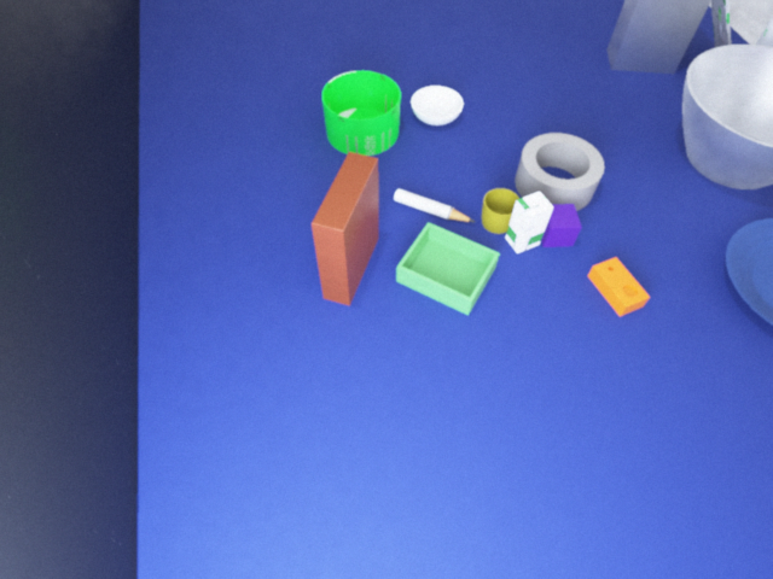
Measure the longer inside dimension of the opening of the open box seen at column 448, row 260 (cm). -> 9.4
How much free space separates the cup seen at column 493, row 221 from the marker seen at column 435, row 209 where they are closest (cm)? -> 1.0
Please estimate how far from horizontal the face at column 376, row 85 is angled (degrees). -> 89
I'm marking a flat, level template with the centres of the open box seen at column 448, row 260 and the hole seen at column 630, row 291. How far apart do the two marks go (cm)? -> 22.7
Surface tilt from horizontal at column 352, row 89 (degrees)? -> 89
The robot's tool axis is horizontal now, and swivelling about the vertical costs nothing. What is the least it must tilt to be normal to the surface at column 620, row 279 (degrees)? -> 89
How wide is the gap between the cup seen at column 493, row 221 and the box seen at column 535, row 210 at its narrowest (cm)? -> 0.5
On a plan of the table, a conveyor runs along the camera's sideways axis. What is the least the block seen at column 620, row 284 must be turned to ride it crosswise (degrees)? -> 25
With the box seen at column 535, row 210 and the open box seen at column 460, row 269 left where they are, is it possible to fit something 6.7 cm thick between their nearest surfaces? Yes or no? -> No
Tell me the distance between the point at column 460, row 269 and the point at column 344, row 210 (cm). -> 20.4
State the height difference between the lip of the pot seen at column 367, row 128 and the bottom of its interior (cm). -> 6.7
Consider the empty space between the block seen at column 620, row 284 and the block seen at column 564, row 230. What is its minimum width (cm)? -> 4.9
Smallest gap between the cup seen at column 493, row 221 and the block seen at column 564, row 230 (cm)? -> 3.0
